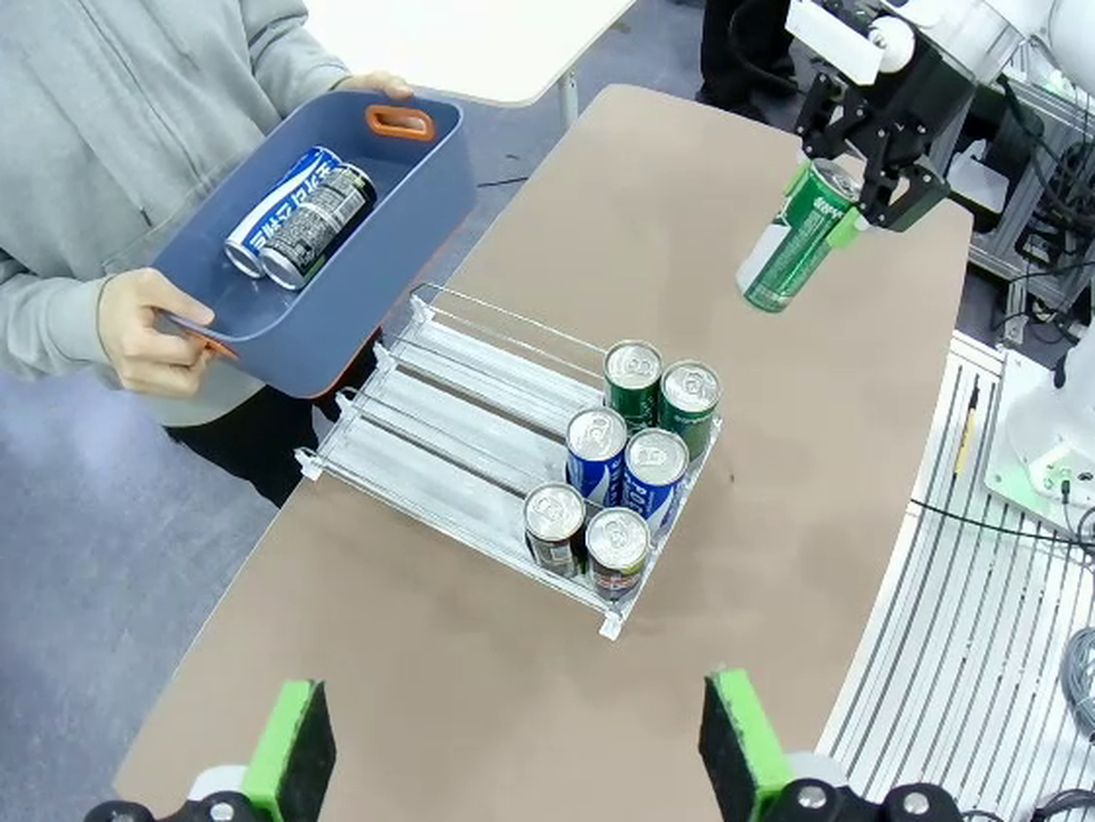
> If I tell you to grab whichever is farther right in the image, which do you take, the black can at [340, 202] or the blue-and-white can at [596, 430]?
the blue-and-white can
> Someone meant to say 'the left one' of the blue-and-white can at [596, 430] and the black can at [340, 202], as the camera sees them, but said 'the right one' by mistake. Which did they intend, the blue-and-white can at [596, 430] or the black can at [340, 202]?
the black can
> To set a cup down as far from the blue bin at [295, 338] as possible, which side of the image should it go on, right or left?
right
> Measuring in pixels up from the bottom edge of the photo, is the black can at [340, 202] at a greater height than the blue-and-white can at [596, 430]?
yes
